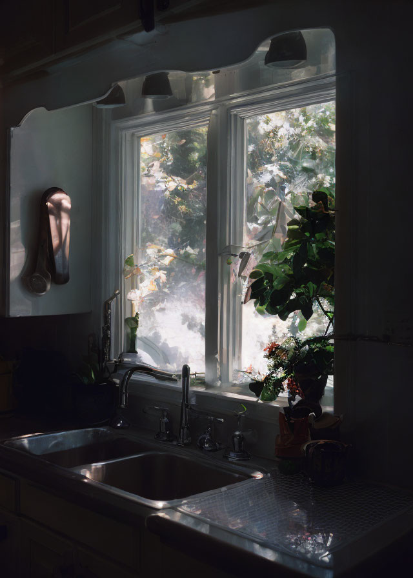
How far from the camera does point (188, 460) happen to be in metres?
1.78

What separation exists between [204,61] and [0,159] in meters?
1.01

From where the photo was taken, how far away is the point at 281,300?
1.61 metres

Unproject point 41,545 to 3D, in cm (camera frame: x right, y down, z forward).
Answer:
(-46, 71, 161)

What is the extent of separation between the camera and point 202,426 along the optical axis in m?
1.94

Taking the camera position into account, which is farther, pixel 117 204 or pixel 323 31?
pixel 117 204

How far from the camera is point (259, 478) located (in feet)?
4.83

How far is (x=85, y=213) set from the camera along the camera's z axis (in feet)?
8.04

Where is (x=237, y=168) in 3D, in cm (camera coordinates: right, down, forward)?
(11, -41, 199)

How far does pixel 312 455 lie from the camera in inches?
53.2

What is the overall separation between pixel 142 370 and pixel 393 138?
1151 millimetres

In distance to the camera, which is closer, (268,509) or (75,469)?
(268,509)

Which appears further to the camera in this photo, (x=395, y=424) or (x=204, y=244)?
(x=204, y=244)

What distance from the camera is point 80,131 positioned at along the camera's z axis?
2.43 metres

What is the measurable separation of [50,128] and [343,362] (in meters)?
1.55

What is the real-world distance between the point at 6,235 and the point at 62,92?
0.58 meters

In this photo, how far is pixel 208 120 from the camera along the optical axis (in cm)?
209

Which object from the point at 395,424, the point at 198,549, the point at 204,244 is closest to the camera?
the point at 198,549

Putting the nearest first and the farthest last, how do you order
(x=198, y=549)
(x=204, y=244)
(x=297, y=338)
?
(x=198, y=549) < (x=297, y=338) < (x=204, y=244)

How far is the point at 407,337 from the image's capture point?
4.35 ft

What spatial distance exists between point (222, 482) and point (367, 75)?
1.15m

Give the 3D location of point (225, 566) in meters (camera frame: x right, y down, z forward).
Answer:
(0.04, 0.51, 1.07)

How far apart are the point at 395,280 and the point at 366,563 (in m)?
0.62
